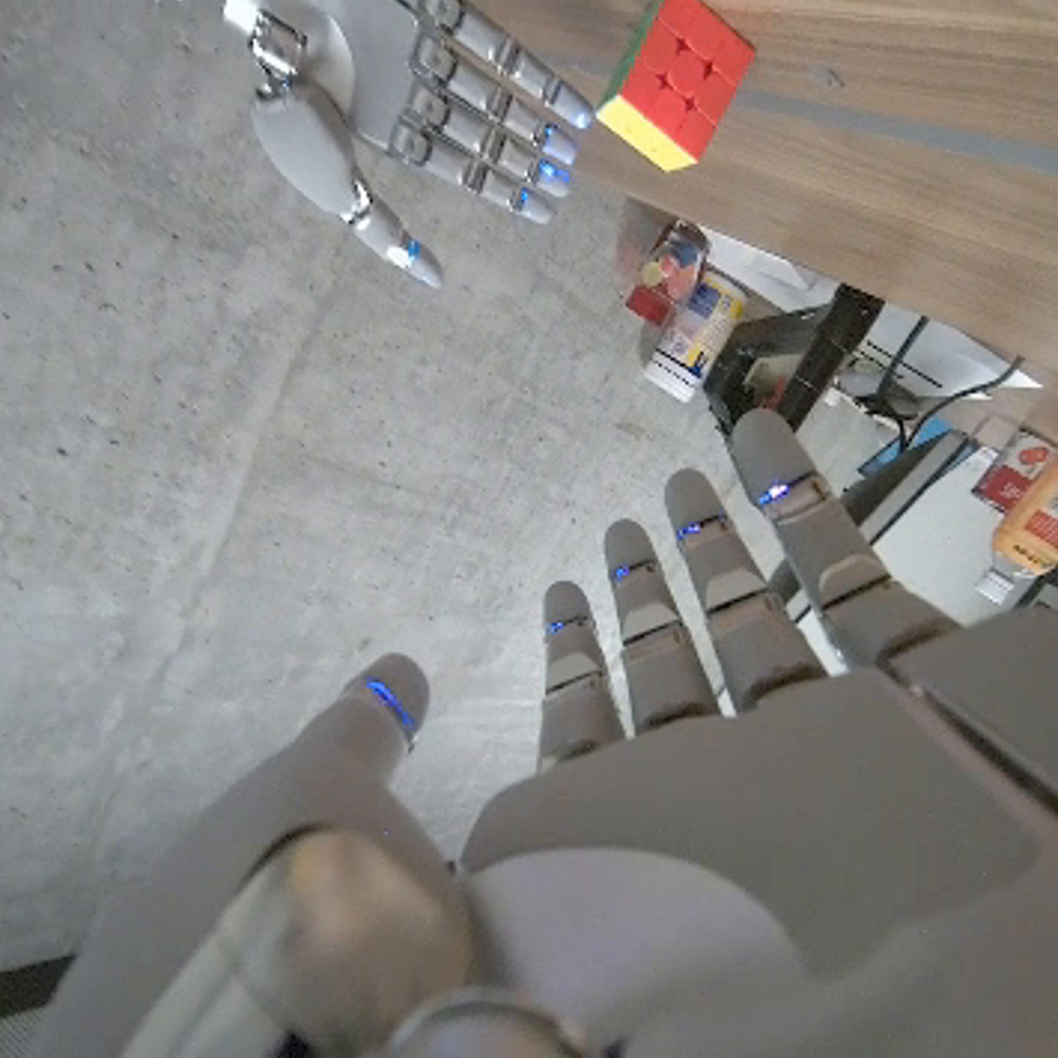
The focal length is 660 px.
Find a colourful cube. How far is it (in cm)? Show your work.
Location: (675, 73)
Opposite edges: (628, 55), (728, 108)
Apparent size = √((728 − 628)² + (108 − 55)²) = 113 px
Real size ≈ 5.8 cm
Distance from the camera = focal length × real size ÷ apparent size = 660 × 5.8 ÷ 113 = 33.9 cm
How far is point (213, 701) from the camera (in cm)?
108.0
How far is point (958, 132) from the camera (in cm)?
30.3
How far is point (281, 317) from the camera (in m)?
0.834
